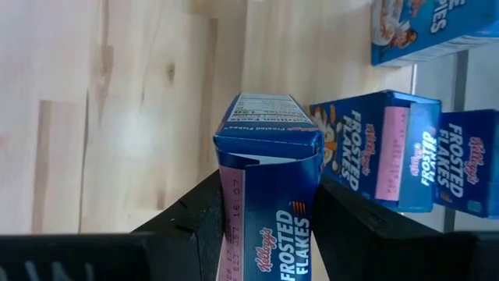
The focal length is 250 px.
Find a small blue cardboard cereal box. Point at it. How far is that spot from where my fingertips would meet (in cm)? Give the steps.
Where the fingertips would meet: pixel (272, 182), depth ~ 10.9 cm
Small blue cardboard cereal box: pixel (269, 139), depth ~ 8.5 cm
Ahead = object depth - fingertip depth = 8.5 - 10.9 = -2.4 cm
Right of the fingertips ~ -0.3 cm
Down from the fingertips ~ -1.8 cm
Straight-line distance = sqrt(ahead**2 + right**2 + down**2) = sqrt((-2.4)**2 + (-0.3)**2 + (-1.8)**2) = 3.0 cm
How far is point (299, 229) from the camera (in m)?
0.087
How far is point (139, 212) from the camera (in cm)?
27.9
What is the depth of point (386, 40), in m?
0.253
